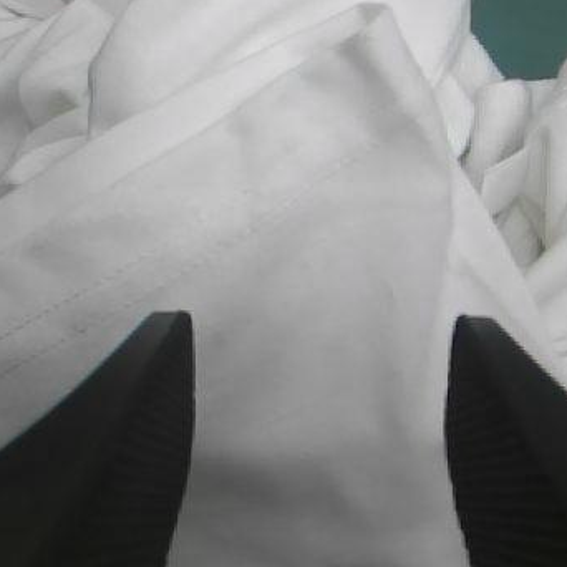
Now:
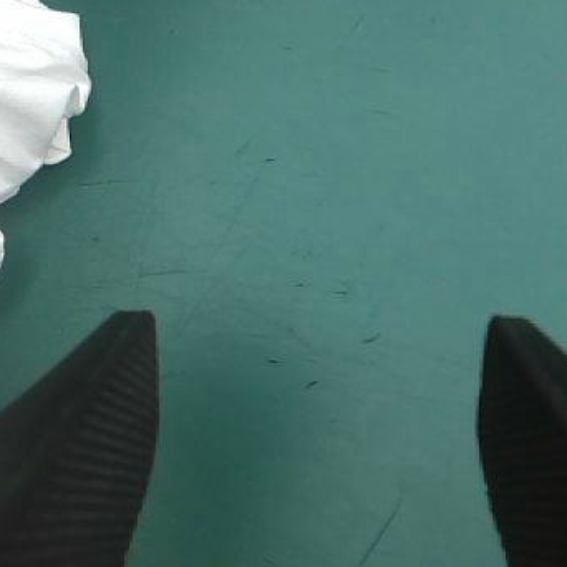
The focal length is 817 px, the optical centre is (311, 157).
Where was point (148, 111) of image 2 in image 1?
out of view
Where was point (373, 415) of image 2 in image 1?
out of view
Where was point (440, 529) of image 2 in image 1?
out of view
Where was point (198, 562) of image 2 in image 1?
out of view
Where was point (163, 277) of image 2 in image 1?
out of view
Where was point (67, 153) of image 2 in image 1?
out of view
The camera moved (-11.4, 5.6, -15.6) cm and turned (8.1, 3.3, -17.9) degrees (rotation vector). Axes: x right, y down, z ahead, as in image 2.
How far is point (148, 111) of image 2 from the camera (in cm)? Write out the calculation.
Same point in image 1: out of view, so can't triangulate
Depth ≈ 37.1 cm
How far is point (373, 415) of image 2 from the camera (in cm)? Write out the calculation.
Same point in image 1: out of view, so can't triangulate
Depth ≈ 35.2 cm
